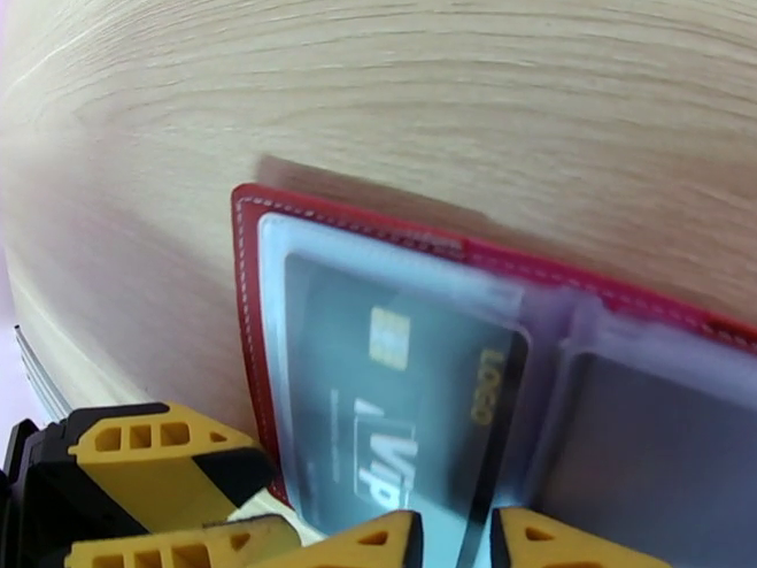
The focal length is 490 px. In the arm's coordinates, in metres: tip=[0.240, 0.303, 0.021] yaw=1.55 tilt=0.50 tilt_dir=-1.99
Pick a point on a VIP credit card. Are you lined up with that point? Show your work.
VIP credit card: at (400, 408)
Spot straight below the gripper: (476, 510)
Error right in the picture ~ -0.016 m
Error up in the picture ~ 0.023 m
Picture right, in the arm's axes = (cos(yaw), sin(yaw)) = (cos(1.55), sin(1.55)) = (0.021, 1.000)
Picture up, in the arm's axes = (-sin(yaw), cos(yaw)) = (-1.000, 0.021)
Move = error right * picture right + error up * picture up = -0.016 * (0.021, 1.000) + 0.023 * (-1.000, 0.021) = (-0.023, -0.016) m
Goal = tip + move = (0.240, 0.303) + (-0.023, -0.016) = (0.217, 0.287) m
Length of the move = sqrt((-0.023)**2 + (-0.016)**2) = 0.028 m
Lined up (within 0.02 m)? 0.028 >= 0.02, so no
